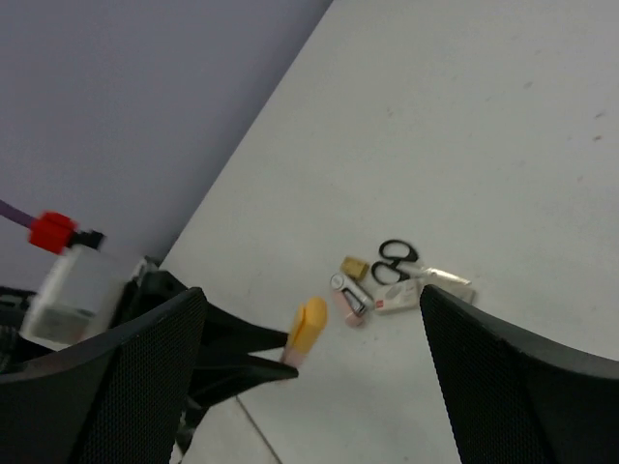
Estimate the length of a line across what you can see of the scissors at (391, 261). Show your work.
Real span: about 4.9 cm
Edge pixels: (376, 261), (417, 261)
Apparent span = 417 - 376 = 41 px
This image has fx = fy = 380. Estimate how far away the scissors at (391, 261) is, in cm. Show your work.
Distance = focal length * real span / apparent span = 380 * 4.9 / 41 = 45.4 cm
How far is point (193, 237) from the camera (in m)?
0.736
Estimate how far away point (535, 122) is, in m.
0.422
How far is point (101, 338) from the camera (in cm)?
9.4
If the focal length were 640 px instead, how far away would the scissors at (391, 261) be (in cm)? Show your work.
Distance = focal length * real span / apparent span = 640 * 4.9 / 41 = 76.5 cm
